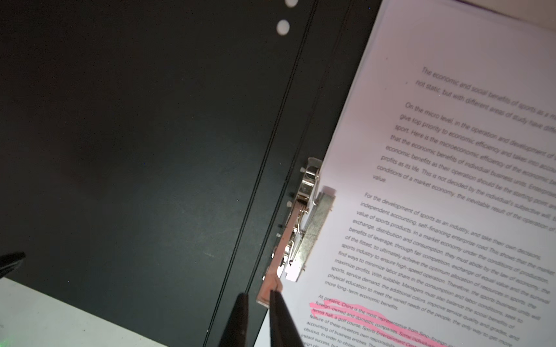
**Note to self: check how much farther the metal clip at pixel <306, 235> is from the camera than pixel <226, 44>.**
2.5 cm

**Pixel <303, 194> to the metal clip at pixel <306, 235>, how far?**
3.1 cm

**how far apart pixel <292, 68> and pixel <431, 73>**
8.3 cm

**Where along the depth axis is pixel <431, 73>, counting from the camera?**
14.4 cm

